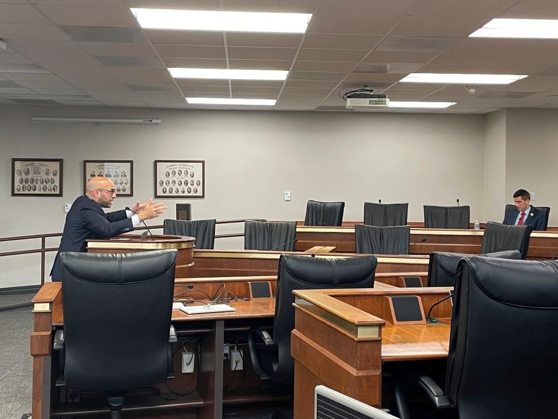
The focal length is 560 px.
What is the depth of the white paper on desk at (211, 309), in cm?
321.3
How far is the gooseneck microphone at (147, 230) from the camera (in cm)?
427.3
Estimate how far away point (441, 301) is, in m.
2.81
